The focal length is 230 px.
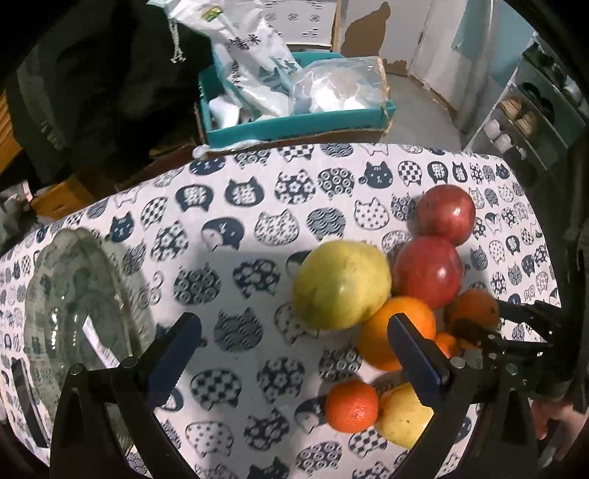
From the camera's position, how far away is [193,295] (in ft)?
0.558

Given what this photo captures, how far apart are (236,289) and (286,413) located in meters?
0.113

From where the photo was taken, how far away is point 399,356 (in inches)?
3.60

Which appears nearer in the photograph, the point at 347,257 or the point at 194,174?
the point at 347,257

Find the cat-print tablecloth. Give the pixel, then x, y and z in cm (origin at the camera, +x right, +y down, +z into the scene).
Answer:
(228, 206), at (-6.2, -4.0, 20.9)

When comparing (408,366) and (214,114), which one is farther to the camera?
(214,114)

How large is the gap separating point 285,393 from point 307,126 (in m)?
0.356

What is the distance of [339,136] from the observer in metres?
0.364

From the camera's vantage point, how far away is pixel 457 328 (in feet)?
0.529

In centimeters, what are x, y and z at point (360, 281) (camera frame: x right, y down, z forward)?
(4.3, 2.1, 13.8)

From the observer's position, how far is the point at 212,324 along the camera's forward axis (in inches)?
6.49

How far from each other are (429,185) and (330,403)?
27.3 cm

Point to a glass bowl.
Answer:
(74, 306)

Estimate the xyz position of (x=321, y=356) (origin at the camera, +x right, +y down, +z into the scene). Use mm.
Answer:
(24, 91, 174)

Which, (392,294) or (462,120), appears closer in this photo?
(392,294)

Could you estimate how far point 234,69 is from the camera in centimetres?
28.3

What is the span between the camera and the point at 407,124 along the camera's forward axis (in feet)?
2.975

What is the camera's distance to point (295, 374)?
6.47 inches
